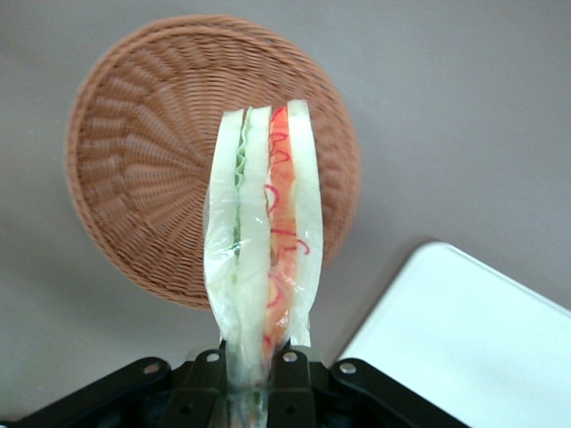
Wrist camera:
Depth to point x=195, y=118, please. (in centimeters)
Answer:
36.6cm
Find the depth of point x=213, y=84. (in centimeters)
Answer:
35.5cm
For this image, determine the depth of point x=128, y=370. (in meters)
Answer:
0.109m
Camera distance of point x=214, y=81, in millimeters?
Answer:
355mm
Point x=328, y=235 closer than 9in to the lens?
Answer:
no
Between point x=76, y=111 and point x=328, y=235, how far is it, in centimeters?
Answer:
27.2cm
